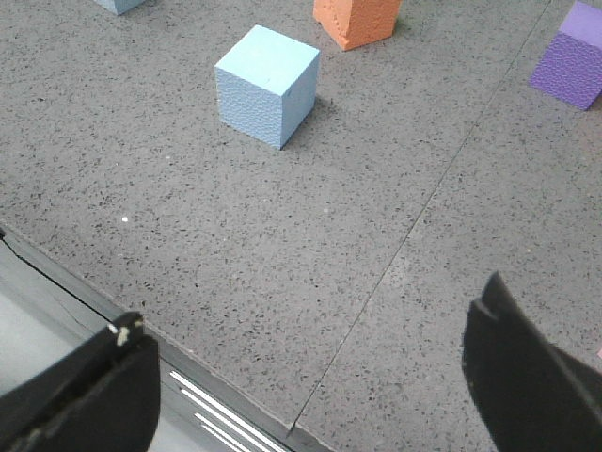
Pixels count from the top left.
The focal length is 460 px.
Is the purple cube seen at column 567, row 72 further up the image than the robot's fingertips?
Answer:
Yes.
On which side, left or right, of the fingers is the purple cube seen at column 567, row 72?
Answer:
Right.
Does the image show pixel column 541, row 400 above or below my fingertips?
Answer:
Below.
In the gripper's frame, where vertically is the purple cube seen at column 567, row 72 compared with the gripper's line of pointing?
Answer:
43 millimeters up.
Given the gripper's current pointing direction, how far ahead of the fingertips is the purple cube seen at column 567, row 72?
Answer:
347 millimeters.
